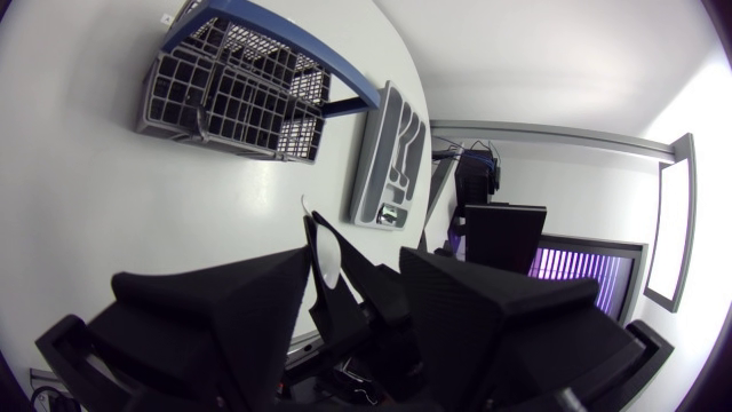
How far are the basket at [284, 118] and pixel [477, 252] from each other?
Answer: 58.4 inches.
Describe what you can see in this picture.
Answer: A white table holds a grey dishwasher cutlery basket with a blue handle and a grey cutlery tray, with black gripper fingers in the foreground and a white-walled room with a purple-lit window or panel beyond.
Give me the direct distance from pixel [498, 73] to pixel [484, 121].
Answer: 8.4 inches.
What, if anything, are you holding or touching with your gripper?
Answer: A white, spoon-like object appears to be at the tips of another black gripper ahead, while the large fingers in the foreground look empty.
